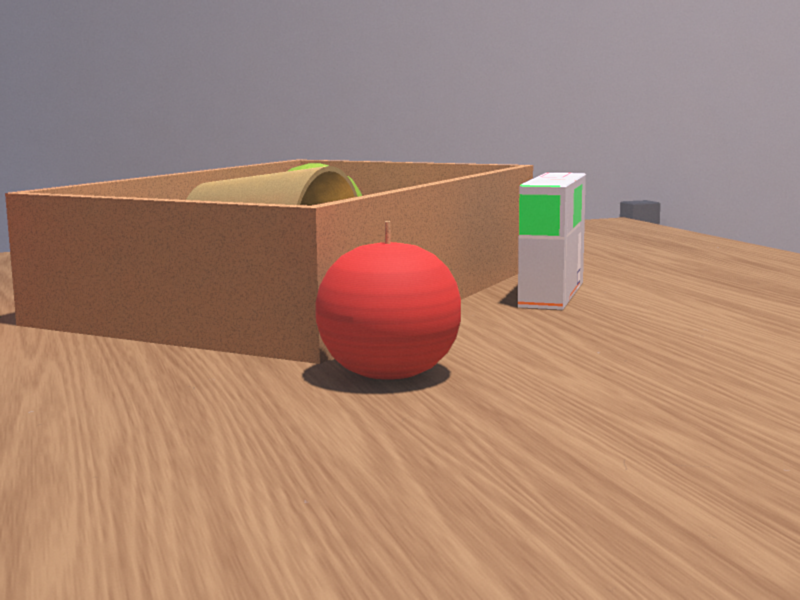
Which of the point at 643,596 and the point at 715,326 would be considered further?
the point at 715,326

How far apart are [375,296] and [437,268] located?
0.110 ft

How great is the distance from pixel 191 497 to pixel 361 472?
58 millimetres

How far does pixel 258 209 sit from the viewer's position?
19.36 inches

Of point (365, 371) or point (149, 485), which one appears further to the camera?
point (365, 371)

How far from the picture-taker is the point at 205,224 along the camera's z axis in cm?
50.7

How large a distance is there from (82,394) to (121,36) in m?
4.63

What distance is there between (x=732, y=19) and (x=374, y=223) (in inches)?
122.47

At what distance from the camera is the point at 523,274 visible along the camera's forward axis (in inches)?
23.94

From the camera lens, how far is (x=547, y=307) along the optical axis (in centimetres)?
60.8

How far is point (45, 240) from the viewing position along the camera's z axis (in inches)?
21.98

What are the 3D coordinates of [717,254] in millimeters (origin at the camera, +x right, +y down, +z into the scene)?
(249, -36, 806)

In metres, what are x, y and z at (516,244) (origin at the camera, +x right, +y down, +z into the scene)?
(0.082, -0.039, 0.721)

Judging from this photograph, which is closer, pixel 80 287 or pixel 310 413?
pixel 310 413

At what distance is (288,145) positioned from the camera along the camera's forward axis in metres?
4.35

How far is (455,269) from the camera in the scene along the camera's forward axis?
629 millimetres

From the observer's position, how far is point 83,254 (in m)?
0.55
